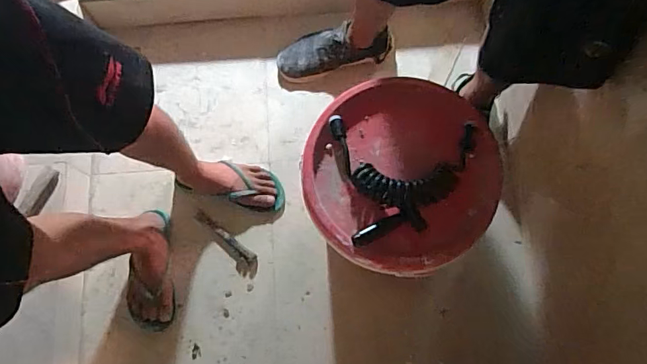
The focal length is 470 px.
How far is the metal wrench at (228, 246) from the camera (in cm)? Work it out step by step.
Opposite edges: (200, 210), (254, 278)
Actual size across the view ≈ 19.3 cm
Apparent size = √((254 - 200)² + (278 - 210)²) = 87 px
Depth = focal length × actual size / apparent size = 470 × 19.3 / 87 = 104.3 cm
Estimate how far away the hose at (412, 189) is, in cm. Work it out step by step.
Opposite edges: (329, 127), (476, 128)
Actual size across the view ≈ 22.3 cm
Apparent size = √((476 - 329)² + (128 - 127)²) = 147 px
Depth = focal length × actual size / apparent size = 470 × 22.3 / 147 = 71.3 cm
